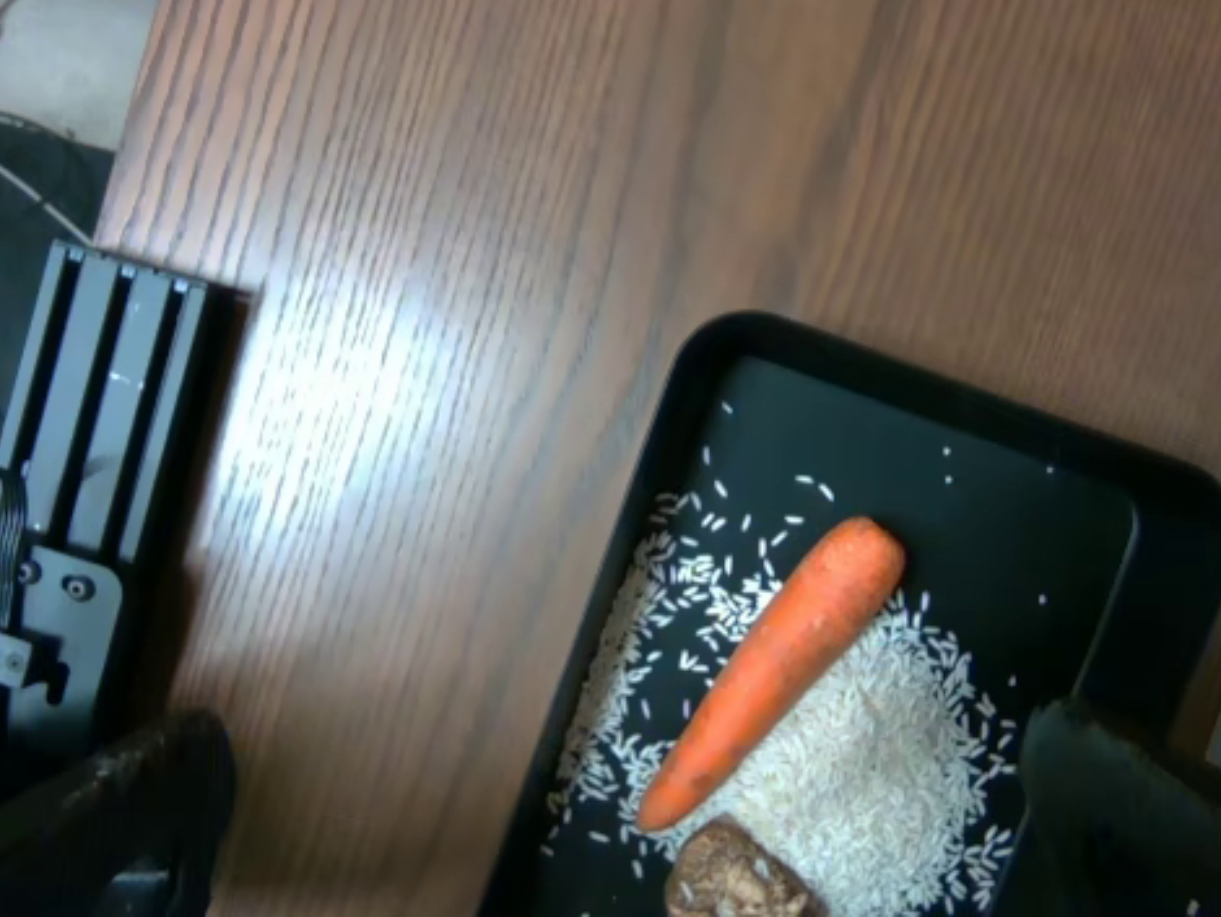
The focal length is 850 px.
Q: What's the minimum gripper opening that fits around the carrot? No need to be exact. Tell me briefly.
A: roughly 1 in
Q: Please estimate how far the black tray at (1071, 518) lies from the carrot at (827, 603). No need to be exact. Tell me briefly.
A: ~4 in
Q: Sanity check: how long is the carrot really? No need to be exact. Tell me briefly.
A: Around 5 in long.
